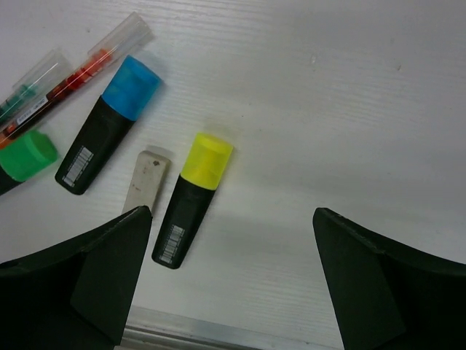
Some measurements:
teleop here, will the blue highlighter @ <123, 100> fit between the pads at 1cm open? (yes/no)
no

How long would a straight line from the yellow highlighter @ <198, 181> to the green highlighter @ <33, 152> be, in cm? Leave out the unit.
11.7

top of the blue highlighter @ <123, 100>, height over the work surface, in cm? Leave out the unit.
1.5

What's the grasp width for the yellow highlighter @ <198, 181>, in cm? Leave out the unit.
2.6

